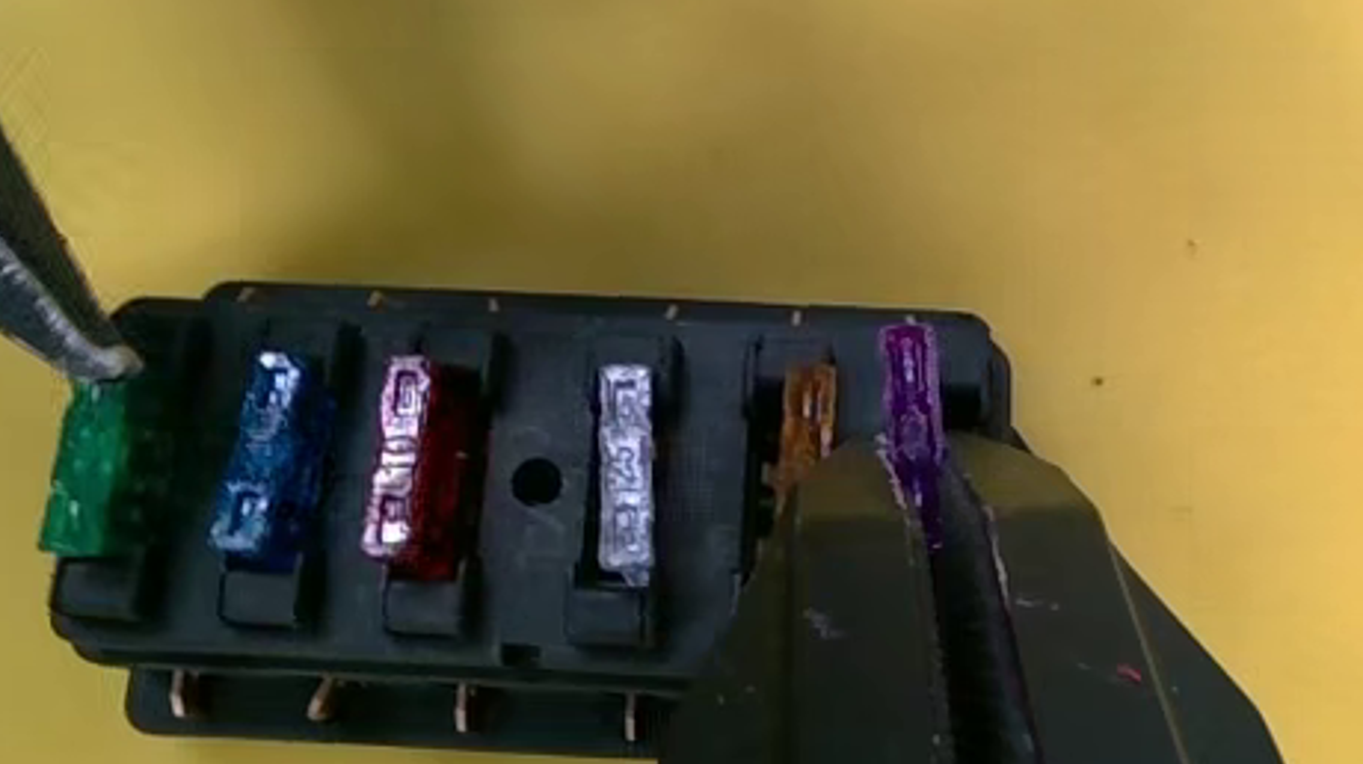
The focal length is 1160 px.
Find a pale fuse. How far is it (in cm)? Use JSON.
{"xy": [626, 472], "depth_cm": 10.3}
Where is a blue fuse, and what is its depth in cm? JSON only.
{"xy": [265, 451], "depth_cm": 10.3}
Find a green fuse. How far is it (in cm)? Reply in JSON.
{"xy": [87, 472], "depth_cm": 10.2}
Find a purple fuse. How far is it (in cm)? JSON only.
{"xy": [905, 395], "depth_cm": 10.1}
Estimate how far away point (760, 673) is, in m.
0.07
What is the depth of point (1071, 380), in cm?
13.8
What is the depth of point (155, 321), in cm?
11.1
